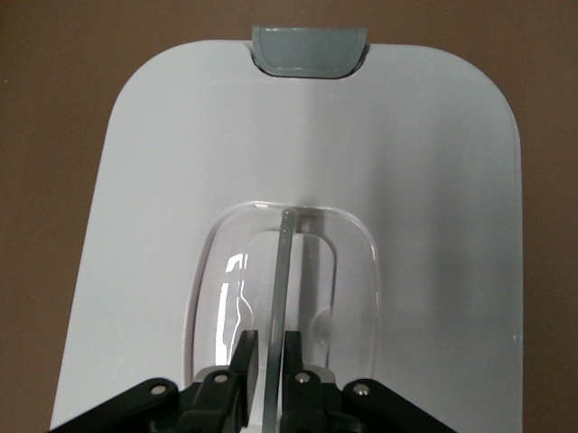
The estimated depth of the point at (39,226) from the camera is 0.290 metres.
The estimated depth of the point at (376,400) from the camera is 0.104 metres.
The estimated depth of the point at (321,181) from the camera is 0.233 metres.
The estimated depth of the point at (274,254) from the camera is 0.216 metres.
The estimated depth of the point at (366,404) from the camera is 0.102 metres.
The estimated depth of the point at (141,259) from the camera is 0.230 metres.
